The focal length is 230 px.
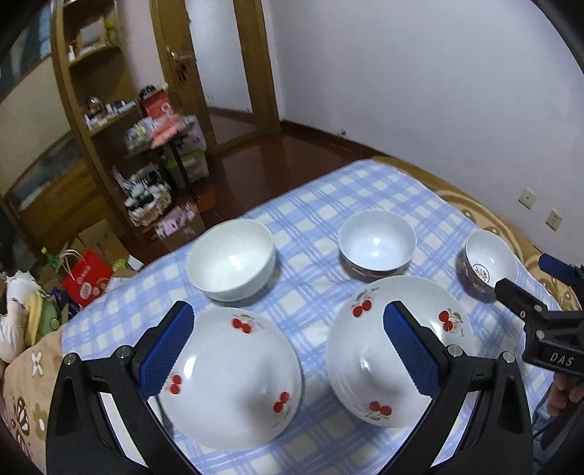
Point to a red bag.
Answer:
(85, 281)

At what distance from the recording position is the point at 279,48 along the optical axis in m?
1.409

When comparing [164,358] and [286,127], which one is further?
[286,127]

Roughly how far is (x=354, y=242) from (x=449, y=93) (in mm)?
1063

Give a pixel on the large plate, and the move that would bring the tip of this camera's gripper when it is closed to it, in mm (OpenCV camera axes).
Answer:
(357, 350), offset (81, 98, 104)

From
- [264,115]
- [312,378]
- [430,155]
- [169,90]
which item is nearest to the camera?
[312,378]

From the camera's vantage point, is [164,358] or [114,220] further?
[114,220]

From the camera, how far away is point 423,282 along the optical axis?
9.53 inches

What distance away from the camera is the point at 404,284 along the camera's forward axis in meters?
0.250

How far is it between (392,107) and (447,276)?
3.886 feet

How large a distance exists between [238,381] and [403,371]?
7.76 inches

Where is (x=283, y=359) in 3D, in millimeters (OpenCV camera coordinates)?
(-6, 141, 237)

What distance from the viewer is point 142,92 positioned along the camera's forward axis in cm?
102.7

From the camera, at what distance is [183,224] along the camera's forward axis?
3.286 feet

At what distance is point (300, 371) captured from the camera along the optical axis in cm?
22.5

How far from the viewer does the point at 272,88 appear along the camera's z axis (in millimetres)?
1702

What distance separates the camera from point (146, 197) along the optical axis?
3.297 feet

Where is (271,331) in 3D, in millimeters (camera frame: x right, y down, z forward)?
(-21, 111, 254)

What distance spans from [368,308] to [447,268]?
156 millimetres
